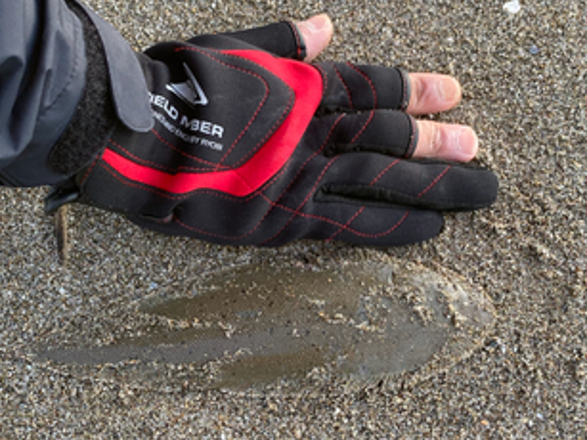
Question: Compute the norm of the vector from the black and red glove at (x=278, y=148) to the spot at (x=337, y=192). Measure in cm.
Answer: Straight line: 4.3 cm.

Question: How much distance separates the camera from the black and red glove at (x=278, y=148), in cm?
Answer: About 36.8 cm.

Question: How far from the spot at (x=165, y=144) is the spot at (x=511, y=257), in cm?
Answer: It's about 17.6 cm.

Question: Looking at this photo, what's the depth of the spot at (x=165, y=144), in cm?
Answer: The spot at (x=165, y=144) sits about 35.3 cm away.

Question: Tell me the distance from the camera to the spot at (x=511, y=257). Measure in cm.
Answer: Roughly 38.6 cm.

